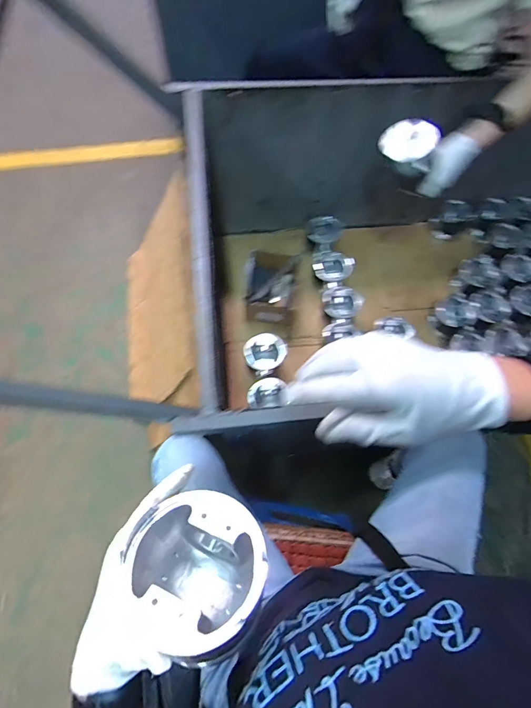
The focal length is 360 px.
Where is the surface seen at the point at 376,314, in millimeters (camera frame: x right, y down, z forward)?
(365, -131, 1202)

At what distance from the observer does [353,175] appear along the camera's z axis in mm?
1002

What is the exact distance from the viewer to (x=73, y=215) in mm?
1337

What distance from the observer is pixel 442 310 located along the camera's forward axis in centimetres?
104.0

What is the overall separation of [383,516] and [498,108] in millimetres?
803

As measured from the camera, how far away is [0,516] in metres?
1.041

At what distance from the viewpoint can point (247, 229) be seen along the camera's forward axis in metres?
1.233

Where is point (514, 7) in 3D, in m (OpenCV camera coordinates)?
(0.504, -0.700, 0.736)

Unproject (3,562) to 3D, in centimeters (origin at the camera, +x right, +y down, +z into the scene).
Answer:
(-73.1, 58.4, 102.0)

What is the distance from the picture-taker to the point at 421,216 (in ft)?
3.689

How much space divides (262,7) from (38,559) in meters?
1.624

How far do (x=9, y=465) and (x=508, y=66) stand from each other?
1.707 metres

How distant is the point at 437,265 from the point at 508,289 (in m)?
0.216

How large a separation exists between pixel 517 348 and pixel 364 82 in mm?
771

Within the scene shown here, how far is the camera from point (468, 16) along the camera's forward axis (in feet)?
2.468

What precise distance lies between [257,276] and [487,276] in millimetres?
676

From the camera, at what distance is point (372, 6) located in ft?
2.921

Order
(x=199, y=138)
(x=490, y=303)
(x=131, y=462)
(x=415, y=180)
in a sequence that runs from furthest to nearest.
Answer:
(x=131, y=462) → (x=490, y=303) → (x=415, y=180) → (x=199, y=138)

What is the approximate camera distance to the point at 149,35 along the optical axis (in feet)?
3.501

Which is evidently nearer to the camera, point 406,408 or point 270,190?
point 406,408

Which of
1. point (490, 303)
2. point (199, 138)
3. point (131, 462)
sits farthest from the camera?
point (131, 462)

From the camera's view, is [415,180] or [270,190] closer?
[415,180]

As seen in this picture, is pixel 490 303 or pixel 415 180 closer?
pixel 415 180
